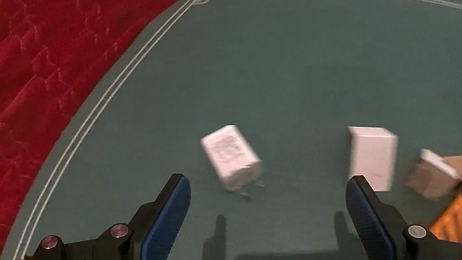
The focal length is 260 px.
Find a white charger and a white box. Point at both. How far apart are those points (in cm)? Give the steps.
White charger: at (231, 157), depth ≈ 18.2 cm
White box: at (373, 157), depth ≈ 17.0 cm
Offset across the image ≈ 10.0 cm
Depth offset = 18.2 - 17.0 = 1.2 cm
Total distance = sqrt(offset across the image^2 + depth offset^2) = sqrt(10.0^2 + 1.2^2) = 10.1 cm
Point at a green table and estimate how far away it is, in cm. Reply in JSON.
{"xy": [308, 58], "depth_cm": 28.2}
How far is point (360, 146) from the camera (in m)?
0.171
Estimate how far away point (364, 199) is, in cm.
8.9
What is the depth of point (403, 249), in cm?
6.3
